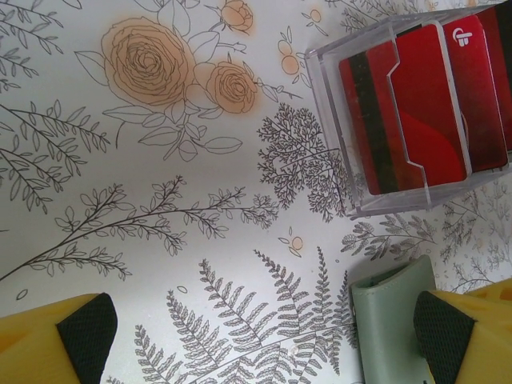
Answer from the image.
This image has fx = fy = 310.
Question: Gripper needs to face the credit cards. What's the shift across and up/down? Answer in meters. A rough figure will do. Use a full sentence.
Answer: For a straight-on approach to the credit cards, shift the end effector 0.08 m right and 0.04 m up.

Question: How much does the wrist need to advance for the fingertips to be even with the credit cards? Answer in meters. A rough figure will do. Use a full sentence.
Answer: Depth-wise, along the approach, the credit cards lies in front of the fingers by 0.10 m.

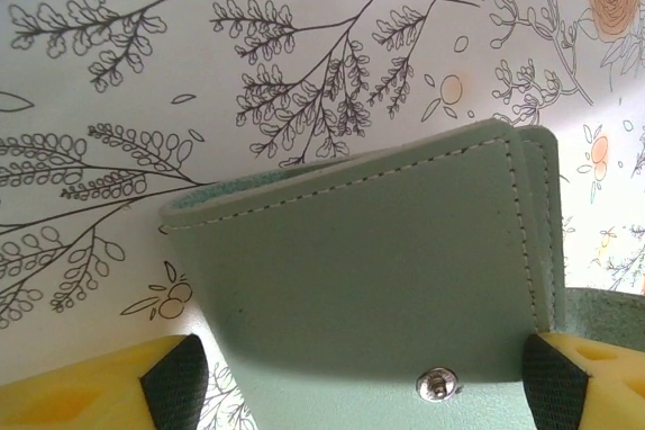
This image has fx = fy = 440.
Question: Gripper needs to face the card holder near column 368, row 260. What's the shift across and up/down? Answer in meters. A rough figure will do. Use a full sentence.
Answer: For a straight-on approach to the card holder near column 368, row 260, shift the end effector 0.00 m left and 0.02 m up.

